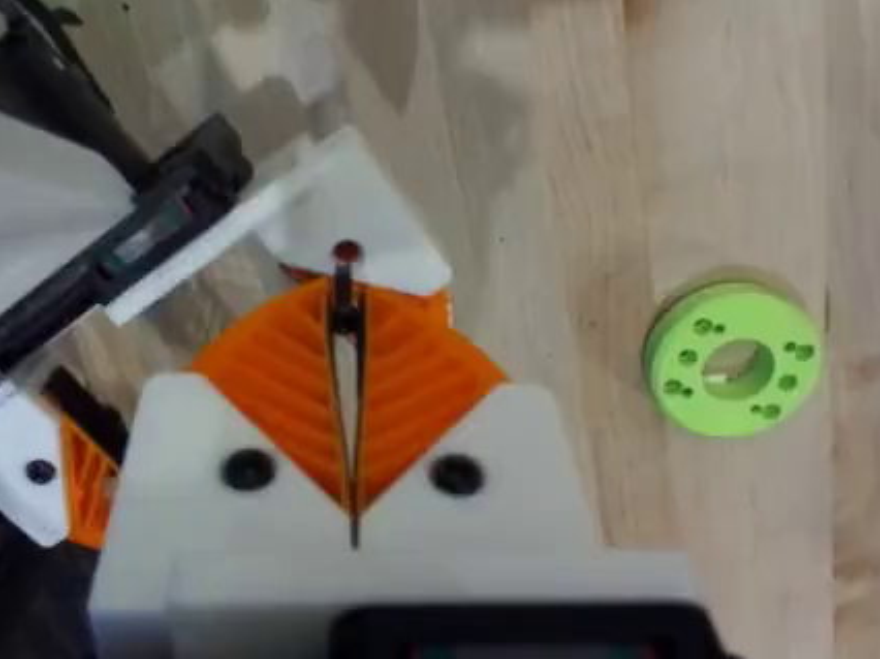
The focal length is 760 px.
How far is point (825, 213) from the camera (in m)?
0.394
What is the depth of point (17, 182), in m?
0.163
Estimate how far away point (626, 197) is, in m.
0.395
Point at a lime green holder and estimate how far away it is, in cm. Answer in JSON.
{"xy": [726, 408], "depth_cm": 41.5}
